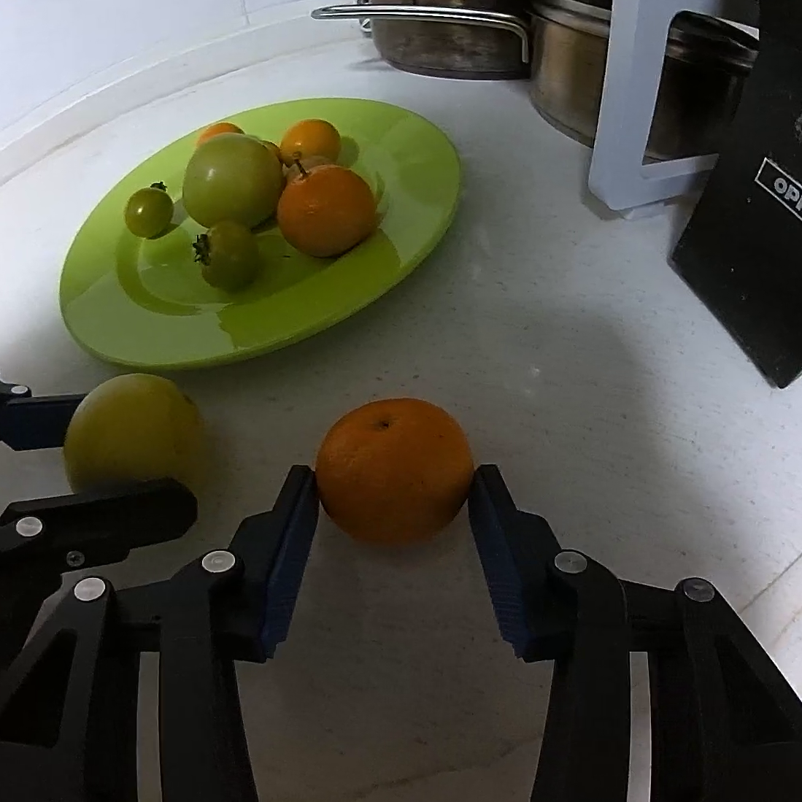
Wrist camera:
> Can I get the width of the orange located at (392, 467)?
4.0 cm, roughly.
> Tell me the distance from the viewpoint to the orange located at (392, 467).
About 10.3 cm from the camera.
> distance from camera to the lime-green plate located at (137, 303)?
Roughly 18.4 cm from the viewpoint.
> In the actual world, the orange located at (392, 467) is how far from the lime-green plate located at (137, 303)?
Best guess: 15.2 cm.
